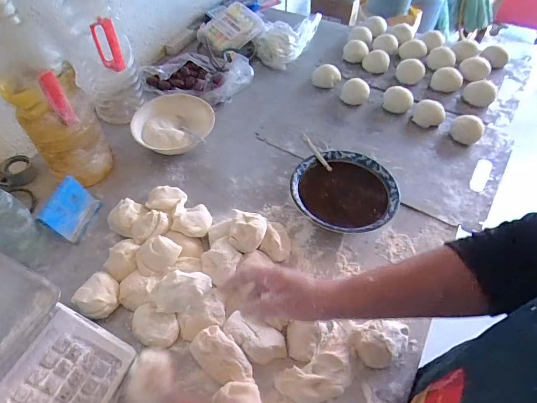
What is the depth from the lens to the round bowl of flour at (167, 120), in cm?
73.7
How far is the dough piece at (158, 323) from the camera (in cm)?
50.2
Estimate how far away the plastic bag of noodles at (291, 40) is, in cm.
94.8
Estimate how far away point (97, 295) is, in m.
0.516
